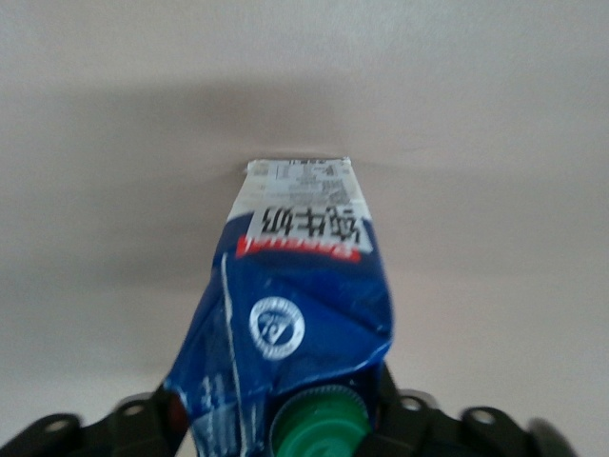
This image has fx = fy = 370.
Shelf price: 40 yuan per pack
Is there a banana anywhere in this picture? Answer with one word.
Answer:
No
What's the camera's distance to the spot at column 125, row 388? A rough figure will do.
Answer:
14 in
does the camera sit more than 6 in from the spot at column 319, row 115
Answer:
yep
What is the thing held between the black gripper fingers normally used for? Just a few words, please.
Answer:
Holding and pouring a drink
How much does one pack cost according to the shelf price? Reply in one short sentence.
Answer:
One pack costs 40 yuan.
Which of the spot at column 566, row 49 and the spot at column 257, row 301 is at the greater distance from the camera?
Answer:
the spot at column 566, row 49
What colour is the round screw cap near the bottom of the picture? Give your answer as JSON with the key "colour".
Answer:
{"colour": "green"}
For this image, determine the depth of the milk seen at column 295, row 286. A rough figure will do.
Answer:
5 in
